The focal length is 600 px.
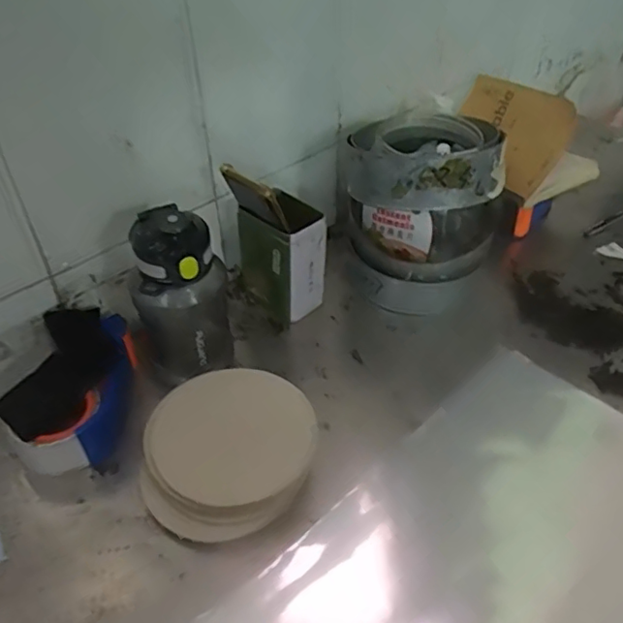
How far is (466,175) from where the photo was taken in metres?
0.64

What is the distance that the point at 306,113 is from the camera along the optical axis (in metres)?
0.79

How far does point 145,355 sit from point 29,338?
11.9cm

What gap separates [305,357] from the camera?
0.67 meters

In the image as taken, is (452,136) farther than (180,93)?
Yes

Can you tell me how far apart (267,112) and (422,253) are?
10.19 inches

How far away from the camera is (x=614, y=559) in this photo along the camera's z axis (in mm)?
572

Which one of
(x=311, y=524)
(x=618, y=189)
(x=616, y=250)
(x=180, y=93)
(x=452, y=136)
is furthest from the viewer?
(x=618, y=189)

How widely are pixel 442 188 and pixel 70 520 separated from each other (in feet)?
1.60

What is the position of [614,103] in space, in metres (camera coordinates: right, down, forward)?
(0.678, -0.466, 1.333)

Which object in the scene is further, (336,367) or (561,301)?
(561,301)

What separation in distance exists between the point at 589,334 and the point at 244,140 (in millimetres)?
477

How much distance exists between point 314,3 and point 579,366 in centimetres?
51.0

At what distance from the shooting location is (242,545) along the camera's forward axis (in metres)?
0.52

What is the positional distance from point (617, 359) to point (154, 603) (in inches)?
21.10

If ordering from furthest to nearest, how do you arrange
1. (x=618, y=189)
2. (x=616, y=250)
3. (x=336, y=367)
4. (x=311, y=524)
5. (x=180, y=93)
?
1. (x=618, y=189)
2. (x=616, y=250)
3. (x=336, y=367)
4. (x=180, y=93)
5. (x=311, y=524)

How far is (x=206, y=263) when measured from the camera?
0.56 metres

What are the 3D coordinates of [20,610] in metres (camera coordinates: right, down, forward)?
(-0.228, 0.235, 0.478)

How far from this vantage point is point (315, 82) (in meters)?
0.77

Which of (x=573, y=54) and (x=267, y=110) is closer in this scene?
(x=267, y=110)

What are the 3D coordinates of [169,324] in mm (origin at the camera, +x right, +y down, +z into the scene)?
(-140, 12, 593)

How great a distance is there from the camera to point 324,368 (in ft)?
2.19

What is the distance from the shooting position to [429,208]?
66.4cm
